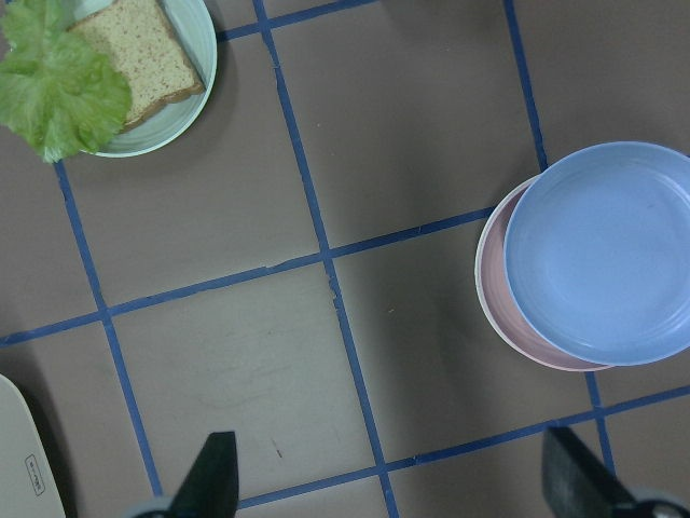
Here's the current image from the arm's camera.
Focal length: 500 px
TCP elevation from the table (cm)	36.9
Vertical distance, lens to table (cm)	52.4
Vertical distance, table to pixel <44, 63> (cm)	4.0
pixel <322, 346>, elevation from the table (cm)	0.0
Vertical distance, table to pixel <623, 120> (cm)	0.0
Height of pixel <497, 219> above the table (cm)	2.8
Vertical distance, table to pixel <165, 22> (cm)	2.3
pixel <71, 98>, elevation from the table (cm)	3.6
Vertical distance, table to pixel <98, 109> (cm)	3.6
